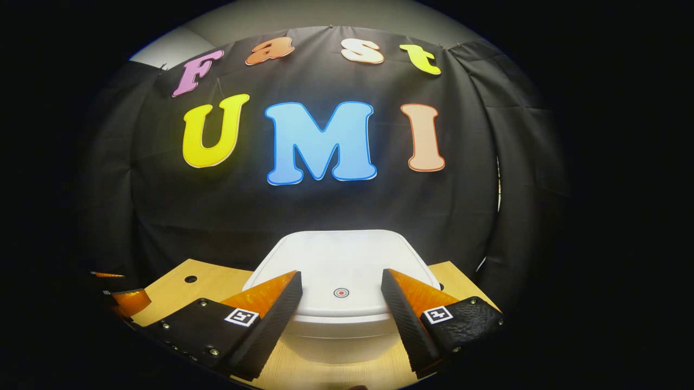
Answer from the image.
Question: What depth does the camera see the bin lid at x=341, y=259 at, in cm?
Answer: 19.6 centimeters.

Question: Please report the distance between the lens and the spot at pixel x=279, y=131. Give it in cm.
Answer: 48.2 centimeters.

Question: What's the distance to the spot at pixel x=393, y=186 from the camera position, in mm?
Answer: 560 millimeters.

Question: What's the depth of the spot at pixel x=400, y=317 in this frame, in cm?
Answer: 8.1 centimeters.

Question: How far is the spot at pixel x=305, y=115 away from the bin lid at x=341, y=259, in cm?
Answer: 50.2 centimeters.

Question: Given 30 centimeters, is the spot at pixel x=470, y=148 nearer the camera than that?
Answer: No.

